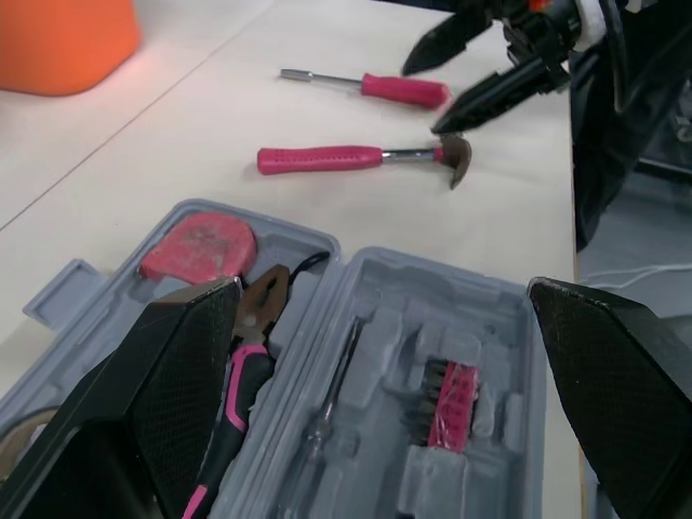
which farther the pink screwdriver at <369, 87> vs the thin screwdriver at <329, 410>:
the pink screwdriver
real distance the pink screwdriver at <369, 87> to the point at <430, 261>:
23.4 cm
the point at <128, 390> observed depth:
5.7 cm
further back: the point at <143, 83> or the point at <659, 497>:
the point at <143, 83>
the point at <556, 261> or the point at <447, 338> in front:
the point at <447, 338>
